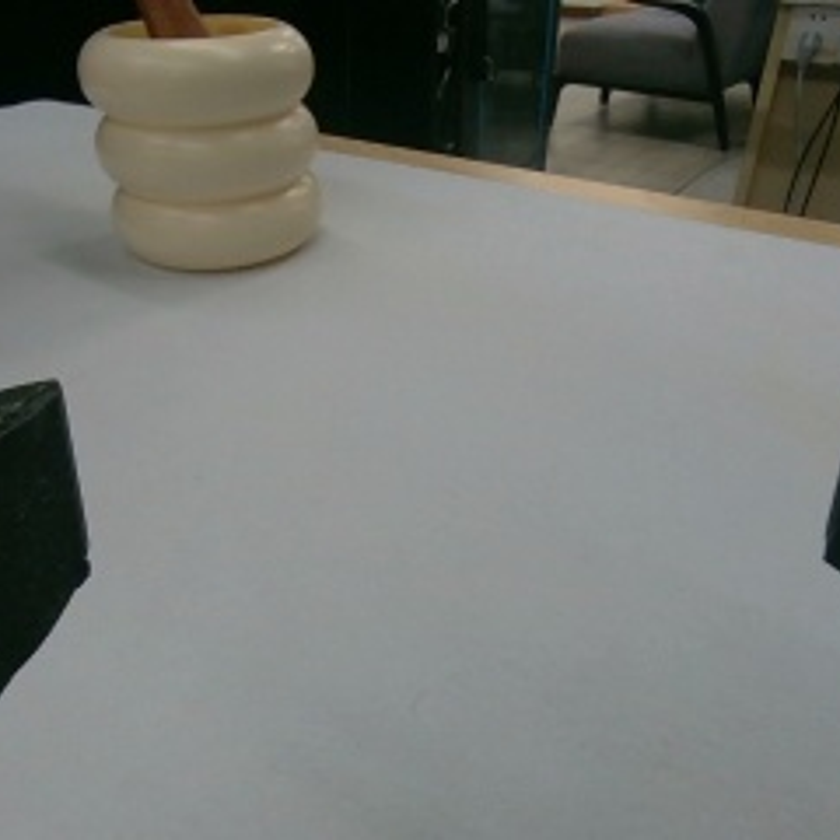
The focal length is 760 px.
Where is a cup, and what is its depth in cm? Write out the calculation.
Pixel: (204, 145)
Endpoints: (100, 148), (316, 136)
Span in the image = √((316 − 100)² + (148 − 136)²) = 216 px
Real span ≈ 9.6 cm
Distance = focal length × real span ÷ span in the image = 760 × 9.6 ÷ 216 = 33.8 cm
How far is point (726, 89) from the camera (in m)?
3.137
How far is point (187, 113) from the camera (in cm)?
31.4
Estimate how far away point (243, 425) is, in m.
0.255
